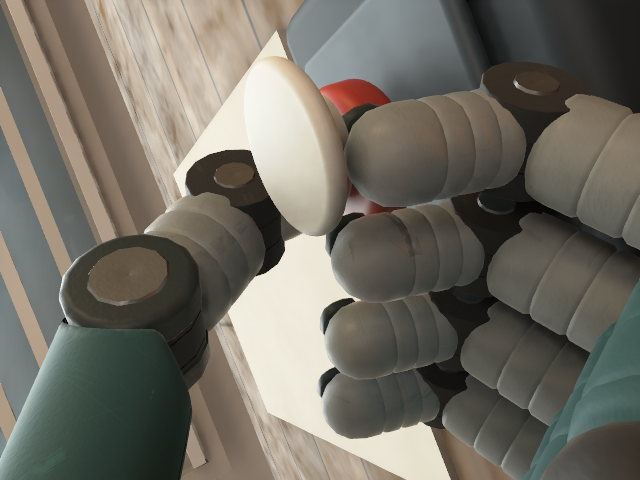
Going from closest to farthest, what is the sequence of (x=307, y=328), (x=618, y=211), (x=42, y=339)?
(x=618, y=211), (x=307, y=328), (x=42, y=339)

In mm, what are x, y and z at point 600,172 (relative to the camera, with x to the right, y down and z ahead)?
(38, -9, 81)

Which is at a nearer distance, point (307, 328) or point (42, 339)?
point (307, 328)

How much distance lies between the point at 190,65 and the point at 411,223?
31.6 centimetres

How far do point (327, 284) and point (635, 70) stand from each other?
20.8 centimetres

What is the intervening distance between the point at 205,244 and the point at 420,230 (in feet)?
0.129

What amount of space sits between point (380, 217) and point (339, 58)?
0.075m

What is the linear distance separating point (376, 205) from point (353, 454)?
27.6 cm

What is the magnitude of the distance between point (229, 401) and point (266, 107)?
1.280 m

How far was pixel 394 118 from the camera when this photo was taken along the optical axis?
0.083 m

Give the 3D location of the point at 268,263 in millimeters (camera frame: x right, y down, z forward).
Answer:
(-11, 5, 132)

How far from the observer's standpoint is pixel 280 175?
95mm

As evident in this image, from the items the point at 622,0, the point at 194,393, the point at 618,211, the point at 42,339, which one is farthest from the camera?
the point at 194,393

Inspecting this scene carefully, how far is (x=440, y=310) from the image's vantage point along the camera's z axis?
0.117 metres

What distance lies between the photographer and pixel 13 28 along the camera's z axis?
1223 millimetres

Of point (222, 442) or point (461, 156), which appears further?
point (222, 442)

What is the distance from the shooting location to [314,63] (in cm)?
17.5

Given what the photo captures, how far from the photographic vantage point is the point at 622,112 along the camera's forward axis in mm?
83

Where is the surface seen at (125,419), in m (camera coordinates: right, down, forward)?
(-0.027, 0.025, 0.082)

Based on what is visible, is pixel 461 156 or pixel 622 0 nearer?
pixel 461 156

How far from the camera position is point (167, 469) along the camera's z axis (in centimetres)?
8.3

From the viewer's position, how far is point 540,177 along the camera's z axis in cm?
8.7

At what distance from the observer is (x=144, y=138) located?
580mm
